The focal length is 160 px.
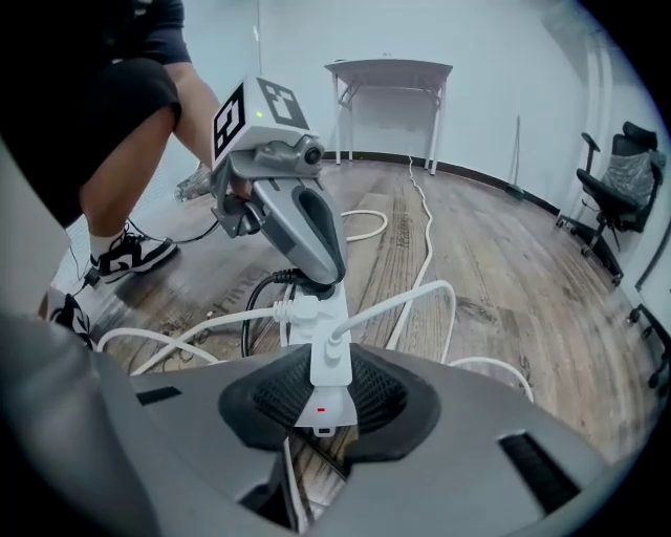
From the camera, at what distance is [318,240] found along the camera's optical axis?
136mm

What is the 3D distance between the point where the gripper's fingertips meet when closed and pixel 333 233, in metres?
0.100

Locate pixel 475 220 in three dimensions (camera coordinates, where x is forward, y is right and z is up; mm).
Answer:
(410, 480, 151)

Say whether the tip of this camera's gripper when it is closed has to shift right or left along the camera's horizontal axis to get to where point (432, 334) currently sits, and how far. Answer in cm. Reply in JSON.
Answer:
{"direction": "right", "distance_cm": 13.1}

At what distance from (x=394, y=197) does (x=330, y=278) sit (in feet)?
1.711

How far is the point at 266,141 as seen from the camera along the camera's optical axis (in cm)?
11.4

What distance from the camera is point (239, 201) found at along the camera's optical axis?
153 millimetres

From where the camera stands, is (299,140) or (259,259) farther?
(259,259)

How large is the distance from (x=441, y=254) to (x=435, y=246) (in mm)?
25

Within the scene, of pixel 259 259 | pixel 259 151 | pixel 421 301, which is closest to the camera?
pixel 259 151

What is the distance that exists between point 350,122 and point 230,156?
1.863m

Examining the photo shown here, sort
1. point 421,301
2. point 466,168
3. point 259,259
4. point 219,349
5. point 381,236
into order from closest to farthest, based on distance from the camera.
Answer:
point 219,349, point 421,301, point 259,259, point 381,236, point 466,168

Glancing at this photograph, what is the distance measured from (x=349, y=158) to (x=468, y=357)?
6.121 feet

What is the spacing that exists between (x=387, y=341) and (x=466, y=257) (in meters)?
0.263

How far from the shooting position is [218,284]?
23.7 centimetres

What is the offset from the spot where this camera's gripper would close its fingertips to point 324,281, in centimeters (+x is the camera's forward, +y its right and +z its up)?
(3.4, 0.1, 3.9)

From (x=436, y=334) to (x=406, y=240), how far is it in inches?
8.10

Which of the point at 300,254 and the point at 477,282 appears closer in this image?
the point at 300,254

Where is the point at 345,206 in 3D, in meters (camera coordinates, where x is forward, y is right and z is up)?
(0.464, 0.042, 0.183)

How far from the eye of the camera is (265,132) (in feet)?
0.345

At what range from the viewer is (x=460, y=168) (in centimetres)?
117.1

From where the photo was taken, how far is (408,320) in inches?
7.22

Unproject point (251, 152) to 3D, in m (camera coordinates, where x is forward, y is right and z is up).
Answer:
(0.113, -0.071, 0.100)

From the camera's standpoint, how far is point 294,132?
0.121 metres

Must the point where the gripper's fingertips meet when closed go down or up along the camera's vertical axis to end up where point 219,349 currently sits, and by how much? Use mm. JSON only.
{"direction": "down", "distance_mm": 48}

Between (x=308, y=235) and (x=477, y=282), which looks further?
(x=477, y=282)

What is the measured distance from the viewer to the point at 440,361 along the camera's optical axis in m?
0.141
